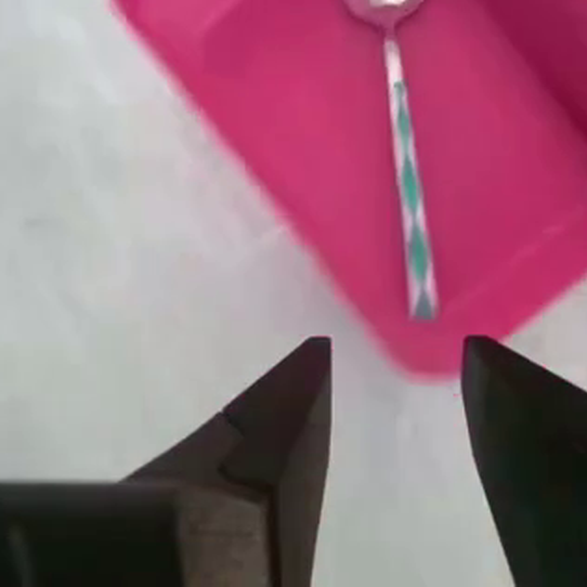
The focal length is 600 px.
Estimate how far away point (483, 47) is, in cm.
25.8
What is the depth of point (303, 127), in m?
0.26
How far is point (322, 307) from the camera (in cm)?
26.8
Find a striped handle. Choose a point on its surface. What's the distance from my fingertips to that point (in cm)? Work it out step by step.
Where the fingertips would meet: at (394, 358), depth ≈ 10.9 cm
Striped handle: at (418, 253), depth ≈ 25.1 cm
Forward = object depth − fingertip depth = 25.1 − 10.9 = 14.2 cm
Right of the fingertips ≈ 2.4 cm
Down from the fingertips ≈ -2.0 cm
Distance = √(forward² + right² + down²) = √(14.2² + 2.4² + (-2.0)²) = 14.5 cm
